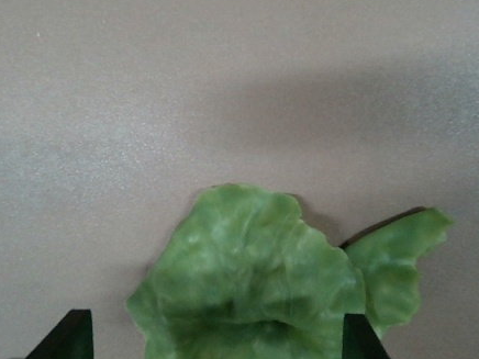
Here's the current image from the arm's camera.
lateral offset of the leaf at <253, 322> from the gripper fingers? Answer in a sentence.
Measured sideways from the fingers, the position of the leaf at <253, 322> is 14 millimeters to the right.
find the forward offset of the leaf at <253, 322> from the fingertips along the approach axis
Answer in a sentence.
Along where the gripper points, the separation between its tips and the leaf at <253, 322> is 10 millimeters.
